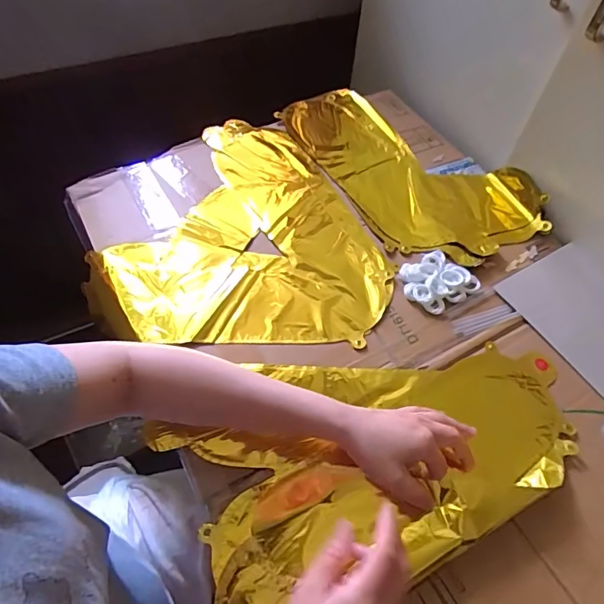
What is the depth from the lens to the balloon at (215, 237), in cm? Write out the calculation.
Opposite edges: (88, 261), (389, 263)
Actual span across the view ≈ 40.2 cm
Span in pixels = √((389 − 88)² + (263 − 261)²) = 301 px
Focal length ≈ 450 px
Depth = focal length × actual span ÷ span in pixels = 450 × 40.2 ÷ 301 = 60.1 cm
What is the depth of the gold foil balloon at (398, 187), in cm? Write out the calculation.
Opposite edges: (283, 109), (546, 232)
Actual span across the view ≈ 43.7 cm
Span in pixels = √((546 − 283)² + (232 − 109)²) = 290 px
Depth = focal length × actual span ÷ span in pixels = 450 × 43.7 ÷ 290 = 67.8 cm
